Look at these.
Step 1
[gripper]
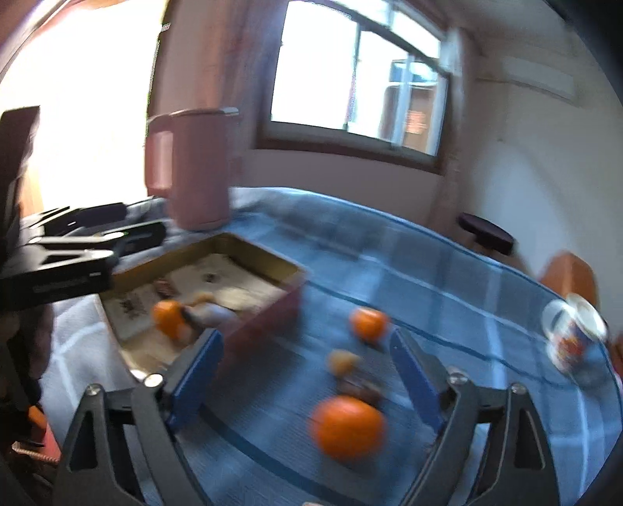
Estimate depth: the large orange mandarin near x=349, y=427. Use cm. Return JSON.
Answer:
{"value_cm": 12.2}
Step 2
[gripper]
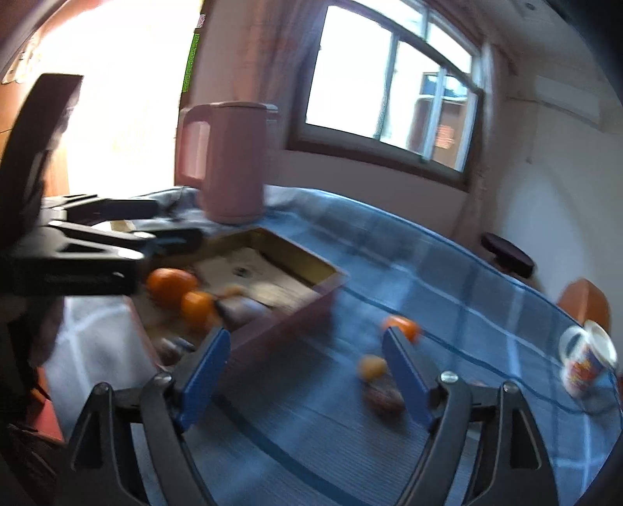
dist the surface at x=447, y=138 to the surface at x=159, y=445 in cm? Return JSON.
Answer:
{"value_cm": 236.5}
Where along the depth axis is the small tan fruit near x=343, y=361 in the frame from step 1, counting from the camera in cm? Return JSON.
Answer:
{"value_cm": 19.0}
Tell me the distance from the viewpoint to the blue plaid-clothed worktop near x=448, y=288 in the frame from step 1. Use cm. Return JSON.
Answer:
{"value_cm": 32.7}
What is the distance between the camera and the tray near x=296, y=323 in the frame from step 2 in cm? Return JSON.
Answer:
{"value_cm": 20.2}
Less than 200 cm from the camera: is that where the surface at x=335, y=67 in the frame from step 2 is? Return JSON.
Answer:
{"value": true}
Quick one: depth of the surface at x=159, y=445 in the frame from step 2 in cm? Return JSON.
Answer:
{"value_cm": 4.1}
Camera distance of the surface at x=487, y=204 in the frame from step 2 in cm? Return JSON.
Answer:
{"value_cm": 188.2}
